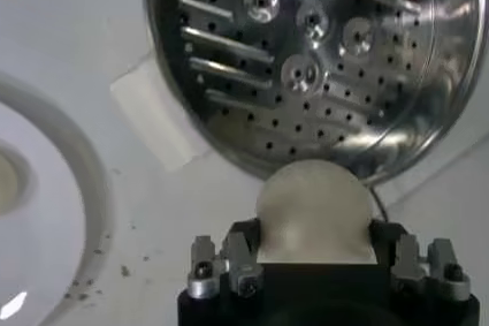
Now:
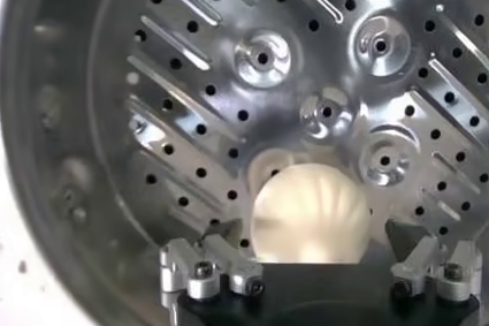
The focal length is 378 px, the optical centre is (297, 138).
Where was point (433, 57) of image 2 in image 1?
out of view
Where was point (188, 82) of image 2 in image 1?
[223, 35]
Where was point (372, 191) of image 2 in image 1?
[359, 58]
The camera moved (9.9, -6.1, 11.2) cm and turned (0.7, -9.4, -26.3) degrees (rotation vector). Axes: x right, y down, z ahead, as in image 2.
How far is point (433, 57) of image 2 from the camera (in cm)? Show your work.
In image 1: out of view, so can't triangulate
Estimated depth ≈ 23.2 cm
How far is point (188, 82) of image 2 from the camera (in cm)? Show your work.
In image 1: (223, 35)
Lens distortion: small
With the camera's turn undone = (223, 35) rotated by (-0.7, 9.4, 26.3) degrees = (335, 33)
Shift in x = 335 - 188 = 147 px
Pixels from centre = 335 - 297 = 38 px
Depth = (focal length * move right - pixels from centre * move ahead) / shift = (378 * 9.9 - 38 * 11.2) / 147 = (3742.2 - 425.6) / 147 = 3316.6 / 147 = 22.6 cm
